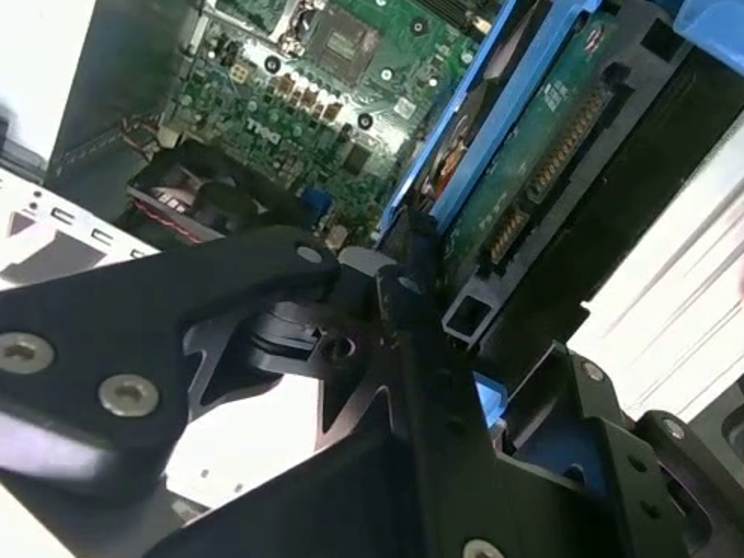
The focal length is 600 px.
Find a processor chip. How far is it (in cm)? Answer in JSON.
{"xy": [343, 47], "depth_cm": 40.9}
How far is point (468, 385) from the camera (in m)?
0.092
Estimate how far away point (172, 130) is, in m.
0.439
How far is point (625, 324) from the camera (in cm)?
53.8
